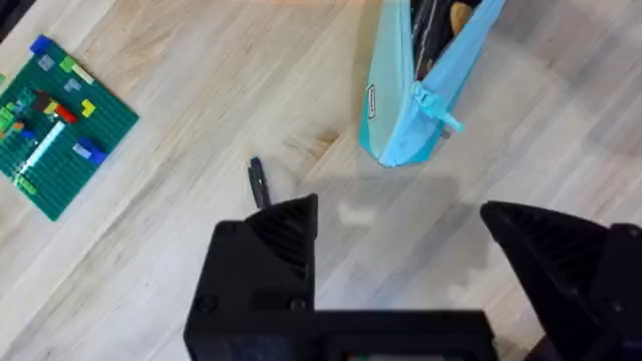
By my estimate, the point at <512, 301> is 37 cm from the camera.
The vector from the point at <365, 302> to the point at <512, 301> has a length of 15 cm.
The point at <321, 195> has a depth from the camera of 40 cm.
Along the camera's viewing axis, the point at <134, 306> is 42 cm out.
The point at <365, 302> is at a depth of 38 cm.
Of the pair the point at <68, 111> and the point at <440, 277>, the one farther out is the point at <68, 111>.
